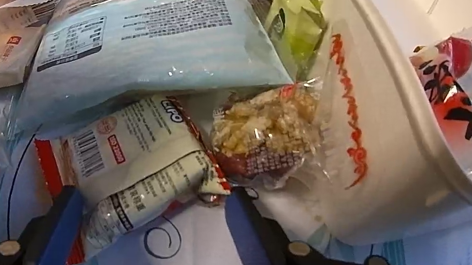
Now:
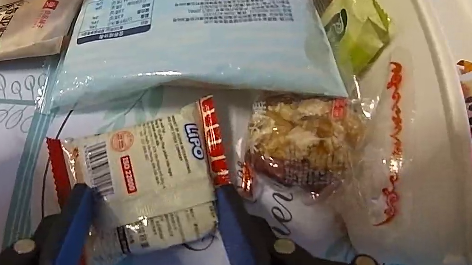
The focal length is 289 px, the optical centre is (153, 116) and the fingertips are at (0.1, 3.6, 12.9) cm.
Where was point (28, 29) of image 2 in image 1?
out of view
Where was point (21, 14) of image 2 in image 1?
out of view
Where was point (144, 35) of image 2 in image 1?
[96, 55]
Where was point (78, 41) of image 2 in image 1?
[38, 69]
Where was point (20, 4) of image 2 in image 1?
out of view
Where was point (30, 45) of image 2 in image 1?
out of view
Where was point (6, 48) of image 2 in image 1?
out of view
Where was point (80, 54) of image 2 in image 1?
[40, 80]
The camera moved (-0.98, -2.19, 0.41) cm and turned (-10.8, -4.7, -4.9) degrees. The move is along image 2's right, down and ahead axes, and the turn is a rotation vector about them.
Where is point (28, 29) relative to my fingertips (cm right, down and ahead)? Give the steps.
Match in image 1: out of view, so can't triangulate
Depth: about 16.0 cm
Right of the camera: about -7.7 cm
Down from the camera: about -5.3 cm
Offset = (right, down, depth) - fingertips = (-7.7, -5.3, 16.0) - (0.1, 3.6, 12.9) = (-7.8, -8.9, 3.1) cm
Between the fingers? no
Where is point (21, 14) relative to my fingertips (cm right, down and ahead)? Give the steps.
Match in image 1: out of view, so can't triangulate
Depth: about 17.1 cm
Right of the camera: about -8.8 cm
Down from the camera: about -6.8 cm
Offset = (right, down, depth) - fingertips = (-8.8, -6.8, 17.1) - (0.1, 3.6, 12.9) = (-8.9, -10.4, 4.2) cm
Between the fingers? no
